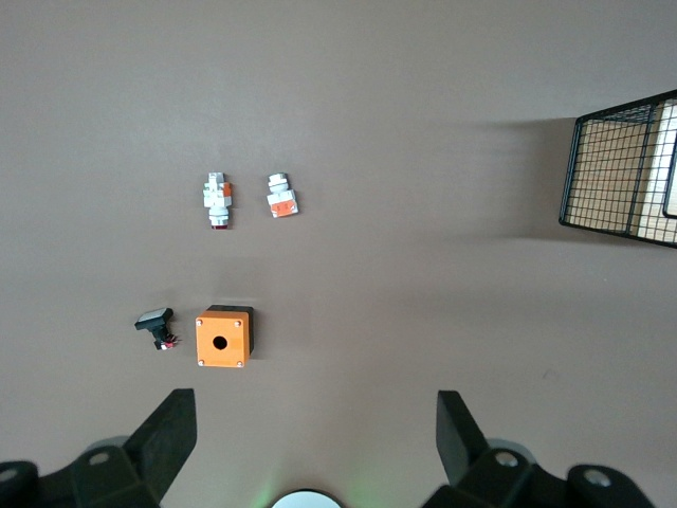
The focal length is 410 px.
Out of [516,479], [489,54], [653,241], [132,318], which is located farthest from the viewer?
[132,318]

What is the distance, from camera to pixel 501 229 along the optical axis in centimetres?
63.1

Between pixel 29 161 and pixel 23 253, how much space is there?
0.15 meters

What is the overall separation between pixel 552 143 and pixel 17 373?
3.122ft

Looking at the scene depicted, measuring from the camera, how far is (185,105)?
0.61 metres

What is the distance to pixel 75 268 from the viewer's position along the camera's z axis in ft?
2.17

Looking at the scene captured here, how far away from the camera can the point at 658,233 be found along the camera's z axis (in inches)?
18.03

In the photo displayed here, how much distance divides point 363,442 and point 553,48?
68.6cm

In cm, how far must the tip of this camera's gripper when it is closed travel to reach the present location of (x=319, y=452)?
61.7

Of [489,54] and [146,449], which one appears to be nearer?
[146,449]

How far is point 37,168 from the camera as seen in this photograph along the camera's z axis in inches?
24.88

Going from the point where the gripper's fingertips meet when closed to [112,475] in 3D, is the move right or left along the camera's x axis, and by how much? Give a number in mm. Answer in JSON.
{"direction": "left", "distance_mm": 44}

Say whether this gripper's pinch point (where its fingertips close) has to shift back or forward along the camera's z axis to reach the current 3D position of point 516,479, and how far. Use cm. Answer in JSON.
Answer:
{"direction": "back", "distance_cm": 6.7}

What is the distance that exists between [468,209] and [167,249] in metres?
0.47

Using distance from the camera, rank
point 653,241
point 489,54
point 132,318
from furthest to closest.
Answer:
point 132,318 → point 489,54 → point 653,241

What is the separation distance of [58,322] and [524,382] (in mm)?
784

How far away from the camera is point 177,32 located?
589 mm

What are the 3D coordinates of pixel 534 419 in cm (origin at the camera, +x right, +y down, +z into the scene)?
(32.8, 27.3, 69.1)

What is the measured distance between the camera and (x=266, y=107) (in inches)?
23.83

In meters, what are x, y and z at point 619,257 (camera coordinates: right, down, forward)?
(0.433, -0.001, 0.634)

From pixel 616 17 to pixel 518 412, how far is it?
2.017 ft

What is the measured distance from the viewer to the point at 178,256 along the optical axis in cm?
65.3

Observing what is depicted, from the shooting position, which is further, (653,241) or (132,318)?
(132,318)

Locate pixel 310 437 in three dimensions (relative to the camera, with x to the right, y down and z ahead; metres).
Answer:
(-0.054, 0.311, 0.710)

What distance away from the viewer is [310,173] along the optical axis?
24.50 inches

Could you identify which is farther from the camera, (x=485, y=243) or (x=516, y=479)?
(x=485, y=243)

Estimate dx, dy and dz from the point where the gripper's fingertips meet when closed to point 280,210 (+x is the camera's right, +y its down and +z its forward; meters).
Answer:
(-0.080, -0.134, 0.442)
